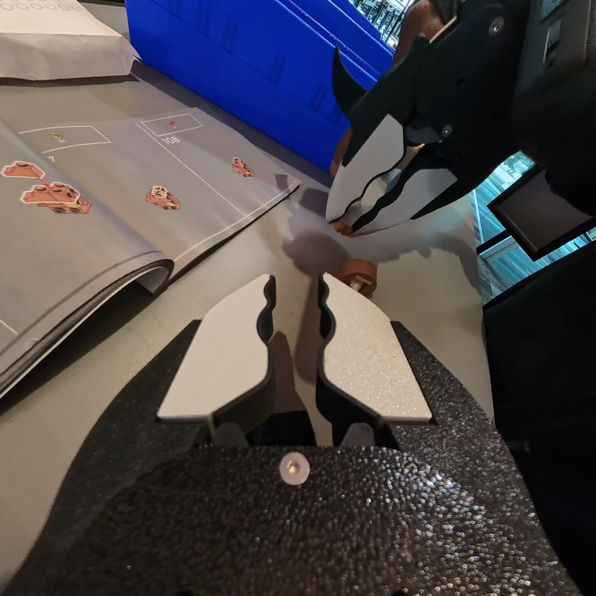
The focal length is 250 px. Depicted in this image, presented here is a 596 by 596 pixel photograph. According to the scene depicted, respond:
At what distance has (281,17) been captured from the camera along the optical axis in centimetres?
20.6

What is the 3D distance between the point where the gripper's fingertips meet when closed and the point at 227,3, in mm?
245

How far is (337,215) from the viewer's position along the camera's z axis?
21.1cm

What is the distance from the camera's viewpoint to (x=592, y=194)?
27.3 centimetres

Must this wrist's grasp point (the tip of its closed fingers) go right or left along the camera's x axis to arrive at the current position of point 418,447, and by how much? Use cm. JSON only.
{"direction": "right", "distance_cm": 2.8}

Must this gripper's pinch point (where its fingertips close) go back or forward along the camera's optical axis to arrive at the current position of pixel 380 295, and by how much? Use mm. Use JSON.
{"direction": "forward", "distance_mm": 107}

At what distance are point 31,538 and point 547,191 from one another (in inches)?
43.42

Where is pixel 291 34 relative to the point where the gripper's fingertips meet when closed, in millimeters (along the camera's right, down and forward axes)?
(-5, -214, 71)

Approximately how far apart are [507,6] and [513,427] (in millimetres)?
299

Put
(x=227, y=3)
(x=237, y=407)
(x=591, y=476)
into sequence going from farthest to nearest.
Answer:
(x=227, y=3) > (x=591, y=476) > (x=237, y=407)

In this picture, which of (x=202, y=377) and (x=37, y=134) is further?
(x=37, y=134)

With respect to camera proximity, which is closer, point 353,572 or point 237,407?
point 353,572

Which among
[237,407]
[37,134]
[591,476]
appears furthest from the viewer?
[591,476]

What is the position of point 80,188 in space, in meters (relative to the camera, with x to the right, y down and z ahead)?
(-0.109, -0.055, 0.125)

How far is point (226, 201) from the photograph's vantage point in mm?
209

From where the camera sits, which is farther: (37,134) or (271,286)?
(37,134)

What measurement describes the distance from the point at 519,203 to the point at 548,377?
0.808m

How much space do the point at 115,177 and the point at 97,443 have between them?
0.174m

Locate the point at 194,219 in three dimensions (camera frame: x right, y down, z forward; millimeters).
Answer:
(-75, -56, 180)

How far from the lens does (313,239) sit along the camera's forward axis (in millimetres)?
244

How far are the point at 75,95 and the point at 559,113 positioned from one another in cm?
29.0

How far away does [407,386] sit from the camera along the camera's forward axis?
0.228 feet

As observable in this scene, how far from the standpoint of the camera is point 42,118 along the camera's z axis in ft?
0.552

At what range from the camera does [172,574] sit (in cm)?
3.7

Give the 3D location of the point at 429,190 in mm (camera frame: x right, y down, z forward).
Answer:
(95, -78, 181)

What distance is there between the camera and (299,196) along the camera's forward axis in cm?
26.7

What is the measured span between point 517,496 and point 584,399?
0.794ft
